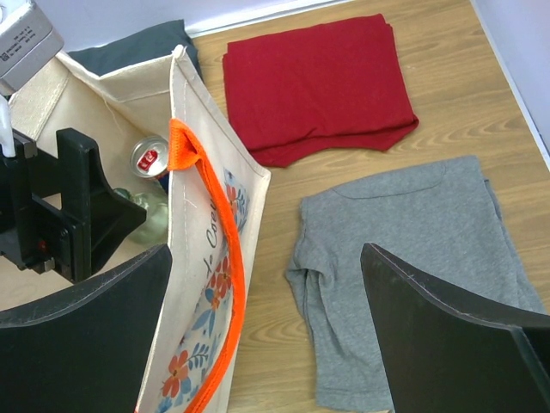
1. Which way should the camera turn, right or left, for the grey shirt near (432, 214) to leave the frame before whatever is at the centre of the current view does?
left
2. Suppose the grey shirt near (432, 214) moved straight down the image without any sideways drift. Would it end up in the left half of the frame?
no
